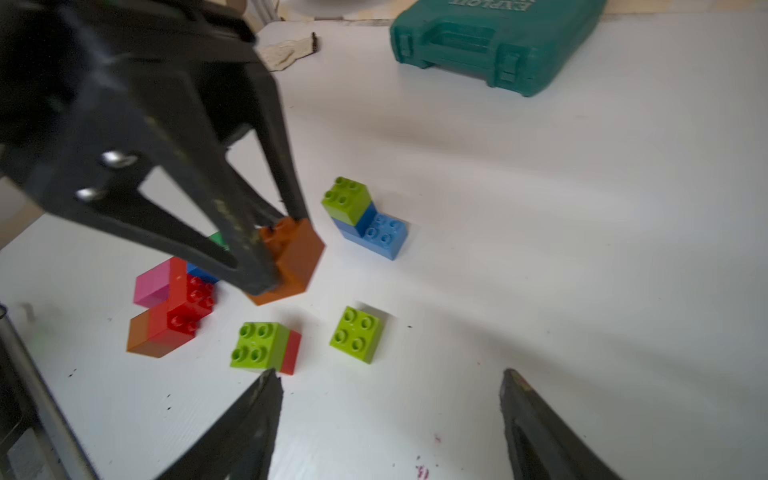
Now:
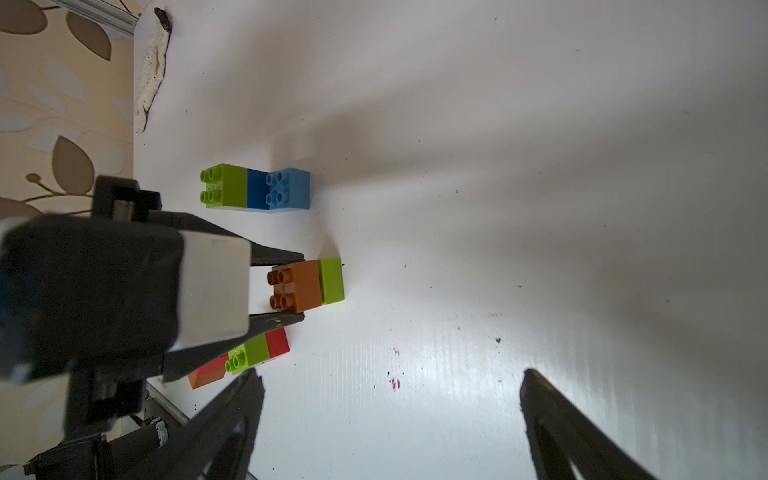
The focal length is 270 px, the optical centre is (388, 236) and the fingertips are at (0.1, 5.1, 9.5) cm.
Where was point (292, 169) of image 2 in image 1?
[405, 225]
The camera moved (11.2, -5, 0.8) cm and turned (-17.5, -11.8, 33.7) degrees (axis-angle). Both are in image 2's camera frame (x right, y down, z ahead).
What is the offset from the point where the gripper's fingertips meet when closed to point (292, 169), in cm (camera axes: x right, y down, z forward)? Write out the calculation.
In image 1: (405, 225)
Lens distortion: small
With the camera's turn undone = (405, 225) rotated by (17.5, 11.8, -33.7) degrees = (427, 116)
Shift in x = 427 - 292 = 135 px
Pixels from centre = 427 - 388 = 39 px
Depth = (focal length * move right - pixels from centre * move ahead) / shift = (270 * 11.2 - 39 * 0.8) / 135 = (3024 - 31.2) / 135 = 2992.8 / 135 = 22.2 cm
Right of the camera ~ -7.9 cm
Down from the camera ~ -5.1 cm
From the fingertips = (right, down, depth) - fingertips = (-7.9, -5.1, 22.2) - (0.1, 5.1, 9.5) = (-8.0, -10.2, 12.7) cm
Between the fingers? no
